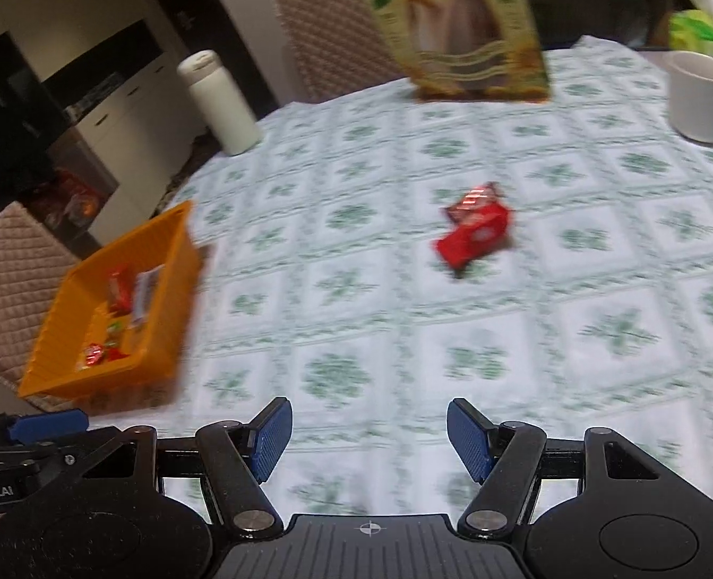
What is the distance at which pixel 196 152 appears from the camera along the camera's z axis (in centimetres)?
268.6

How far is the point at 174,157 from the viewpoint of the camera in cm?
251.2

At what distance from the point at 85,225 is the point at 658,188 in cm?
240.8

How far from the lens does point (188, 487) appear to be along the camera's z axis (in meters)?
0.26

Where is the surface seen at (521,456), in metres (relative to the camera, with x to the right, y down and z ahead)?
(0.035, 0.035, 0.074)

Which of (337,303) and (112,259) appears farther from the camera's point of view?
(112,259)

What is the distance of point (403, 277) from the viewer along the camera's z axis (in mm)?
318

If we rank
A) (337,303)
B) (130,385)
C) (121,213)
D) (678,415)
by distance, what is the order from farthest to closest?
(121,213), (130,385), (337,303), (678,415)

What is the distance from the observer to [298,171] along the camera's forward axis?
1.617 ft

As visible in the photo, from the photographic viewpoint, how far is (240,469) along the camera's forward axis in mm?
72

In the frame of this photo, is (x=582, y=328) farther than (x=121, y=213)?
No

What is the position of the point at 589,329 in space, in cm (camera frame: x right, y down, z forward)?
(15.4, 2.5, 23.0)

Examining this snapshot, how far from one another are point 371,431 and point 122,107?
2.67 metres

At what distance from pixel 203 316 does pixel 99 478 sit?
1.127 ft

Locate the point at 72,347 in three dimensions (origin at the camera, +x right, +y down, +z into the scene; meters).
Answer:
(-0.391, 0.074, 0.441)

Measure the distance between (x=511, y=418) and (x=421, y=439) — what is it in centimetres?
5.7

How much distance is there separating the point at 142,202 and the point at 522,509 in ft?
8.56

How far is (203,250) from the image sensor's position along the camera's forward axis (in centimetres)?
46.6

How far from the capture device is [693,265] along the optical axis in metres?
0.22

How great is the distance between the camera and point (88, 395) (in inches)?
15.26

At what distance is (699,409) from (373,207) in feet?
1.08

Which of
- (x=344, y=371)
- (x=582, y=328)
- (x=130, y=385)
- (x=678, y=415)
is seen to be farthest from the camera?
(x=130, y=385)

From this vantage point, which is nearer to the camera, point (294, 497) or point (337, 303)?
point (294, 497)
